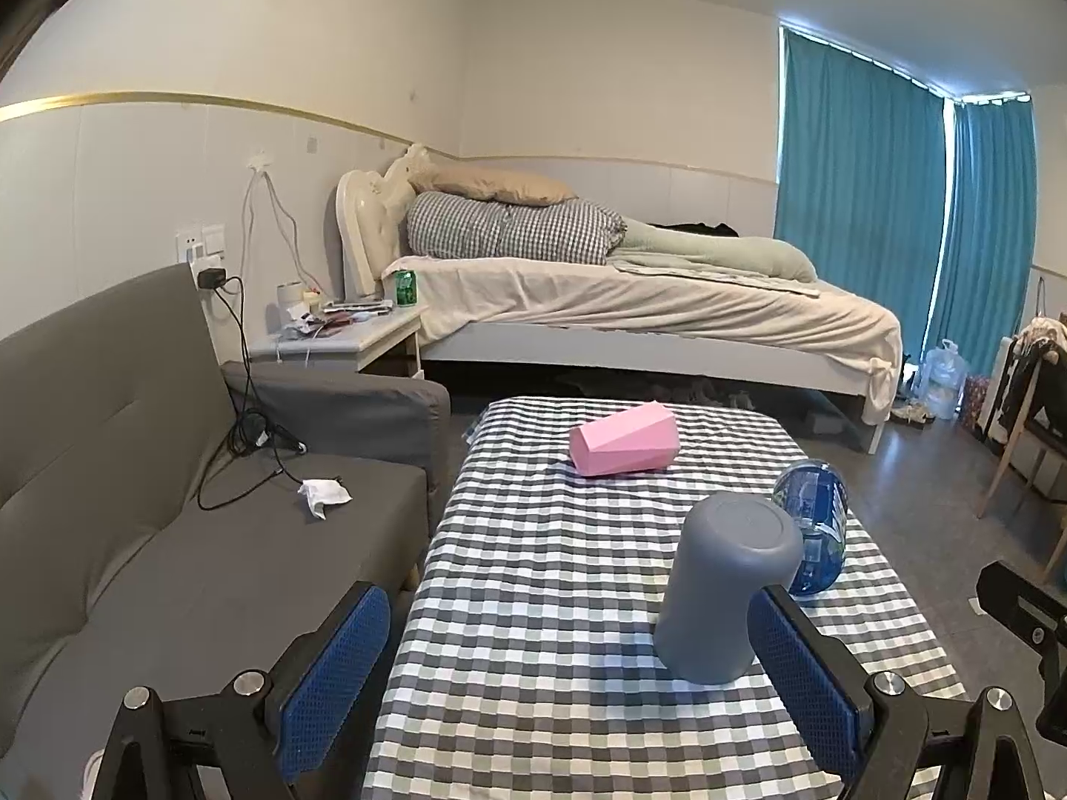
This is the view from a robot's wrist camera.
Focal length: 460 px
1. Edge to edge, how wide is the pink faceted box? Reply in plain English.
The pink faceted box: about 5.8 centimeters.
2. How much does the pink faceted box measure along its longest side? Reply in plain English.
I'd guess 10.7 centimeters.
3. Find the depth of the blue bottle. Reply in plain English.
It's roughly 32.5 centimeters from the lens.
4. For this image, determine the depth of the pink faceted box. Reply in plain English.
About 43.2 centimeters from the camera.
